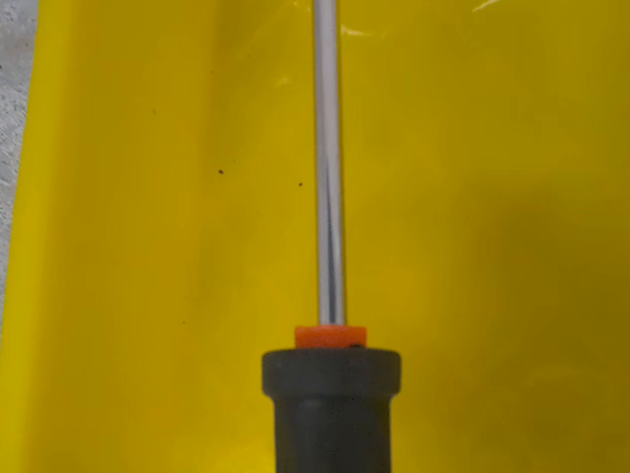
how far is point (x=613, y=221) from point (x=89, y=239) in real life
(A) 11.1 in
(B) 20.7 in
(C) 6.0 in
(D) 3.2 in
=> (C)
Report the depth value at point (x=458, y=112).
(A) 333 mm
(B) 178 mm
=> (B)
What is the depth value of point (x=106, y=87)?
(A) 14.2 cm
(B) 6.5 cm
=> (A)
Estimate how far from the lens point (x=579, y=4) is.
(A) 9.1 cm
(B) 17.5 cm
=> (B)
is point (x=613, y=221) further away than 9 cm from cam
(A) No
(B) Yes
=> (B)
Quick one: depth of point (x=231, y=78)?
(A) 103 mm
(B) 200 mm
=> (B)
